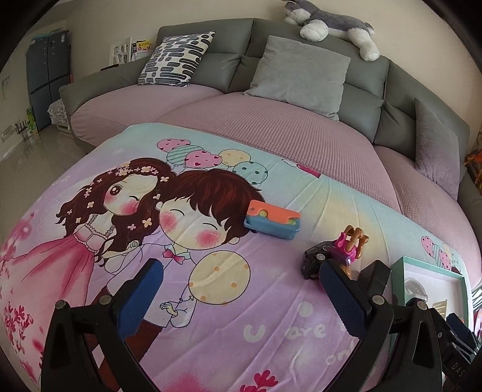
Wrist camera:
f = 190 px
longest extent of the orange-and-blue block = 3 inches
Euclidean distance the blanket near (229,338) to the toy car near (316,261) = 5 inches
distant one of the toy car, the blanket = the toy car
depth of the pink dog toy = 6 inches
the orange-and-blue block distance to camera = 9 inches
